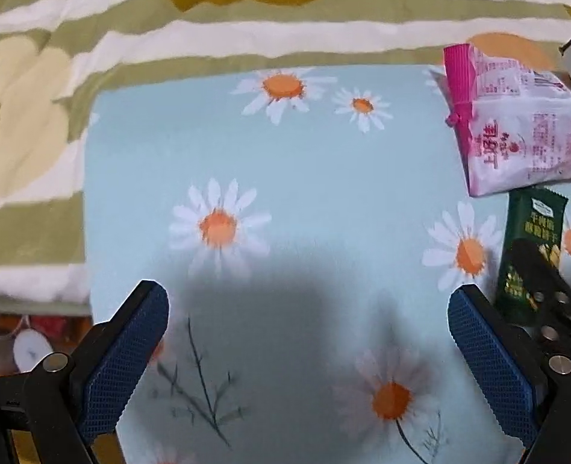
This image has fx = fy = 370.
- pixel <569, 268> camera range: 8 inches
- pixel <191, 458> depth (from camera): 6 inches
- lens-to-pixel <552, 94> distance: 7 inches
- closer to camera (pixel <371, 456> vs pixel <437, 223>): pixel <371, 456>
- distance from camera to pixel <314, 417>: 7 inches
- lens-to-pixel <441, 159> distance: 8 inches
